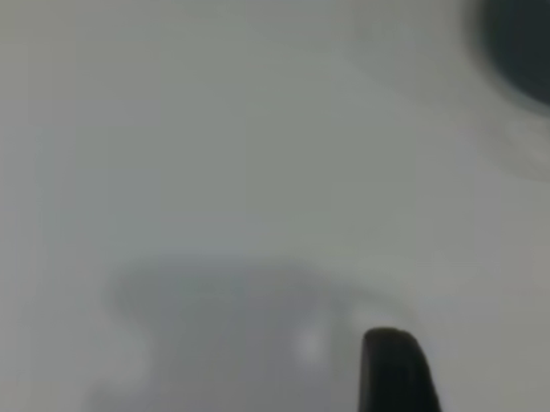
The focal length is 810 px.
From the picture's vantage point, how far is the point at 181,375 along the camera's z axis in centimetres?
38.6

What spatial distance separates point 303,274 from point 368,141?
73 mm

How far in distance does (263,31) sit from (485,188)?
0.14 meters

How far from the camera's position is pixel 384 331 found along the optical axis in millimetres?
388

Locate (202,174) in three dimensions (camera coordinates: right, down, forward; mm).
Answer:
(-36, -15, 400)

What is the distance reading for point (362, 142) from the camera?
1.319 feet

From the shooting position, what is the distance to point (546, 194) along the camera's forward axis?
39.7 cm

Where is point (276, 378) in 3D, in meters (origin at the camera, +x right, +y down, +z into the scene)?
(0.001, 0.081, 0.386)

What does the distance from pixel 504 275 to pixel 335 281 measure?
8.0 cm

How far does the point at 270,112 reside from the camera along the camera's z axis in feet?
1.33

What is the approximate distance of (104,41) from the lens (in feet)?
1.35

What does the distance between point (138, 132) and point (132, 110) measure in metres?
0.01

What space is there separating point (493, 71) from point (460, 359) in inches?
5.60

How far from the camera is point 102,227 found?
1.302ft

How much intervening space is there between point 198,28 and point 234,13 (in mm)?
20

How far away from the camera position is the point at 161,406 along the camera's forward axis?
1.260ft

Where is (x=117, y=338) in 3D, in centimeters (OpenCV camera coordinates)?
(-7.5, 6.3, 38.9)

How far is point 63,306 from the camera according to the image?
0.39m
